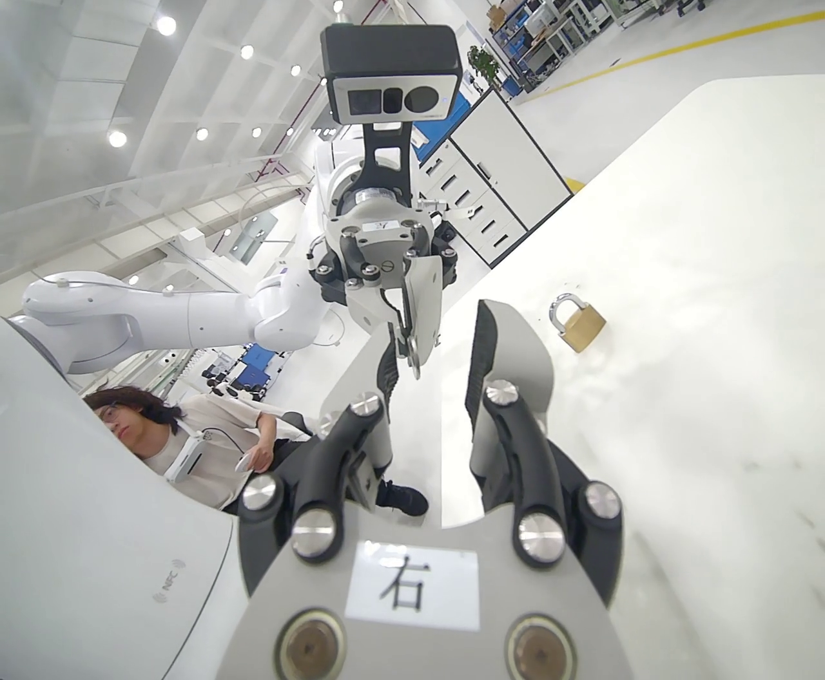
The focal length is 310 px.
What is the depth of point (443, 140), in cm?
192.4
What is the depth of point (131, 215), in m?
4.211
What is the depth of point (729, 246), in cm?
25.6
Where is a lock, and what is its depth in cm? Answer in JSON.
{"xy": [577, 321], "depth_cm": 31.3}
